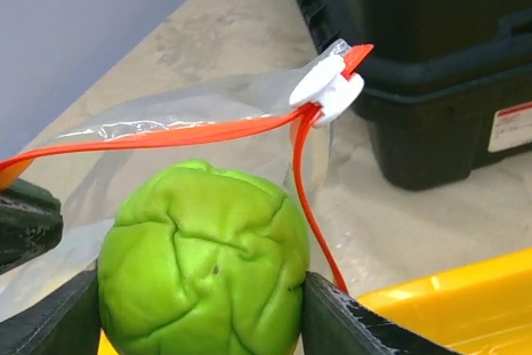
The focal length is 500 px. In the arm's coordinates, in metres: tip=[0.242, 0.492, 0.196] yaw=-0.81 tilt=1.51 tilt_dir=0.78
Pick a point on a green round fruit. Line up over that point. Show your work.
Green round fruit: pixel (204, 276)
Where the gripper would land: (201, 284)
Gap right in the image ≈ 0.007 m
Gap up in the image ≈ -0.010 m
Image right, in the arm's axes = (cos(yaw), sin(yaw)) = (cos(-0.81), sin(-0.81)) = (0.689, -0.724)
Image up, in the arm's axes = (-sin(yaw), cos(yaw)) = (0.724, 0.689)
Move = gap right × image right + gap up × image up = 0.007 × (0.689, -0.724) + (-0.010) × (0.724, 0.689) = (-0.002, -0.012) m
Target = tip + move = (0.242, 0.492) + (-0.002, -0.012) = (0.240, 0.480) m
Distance to move = √((-0.002)² + (-0.012)²) = 0.012 m
Lined up to begin with (within 0.02 m)? 0.012 < 0.02, so yes
